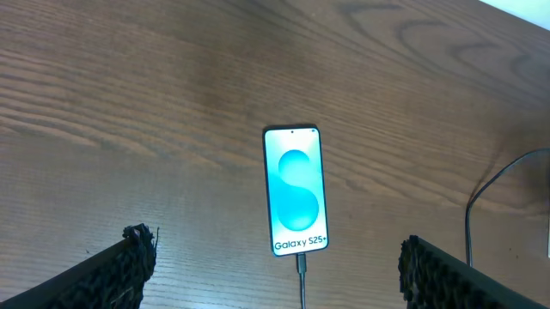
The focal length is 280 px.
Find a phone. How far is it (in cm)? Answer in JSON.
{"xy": [293, 155], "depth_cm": 35.5}
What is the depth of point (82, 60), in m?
0.302
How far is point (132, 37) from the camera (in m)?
0.317
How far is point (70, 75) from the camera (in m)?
0.298
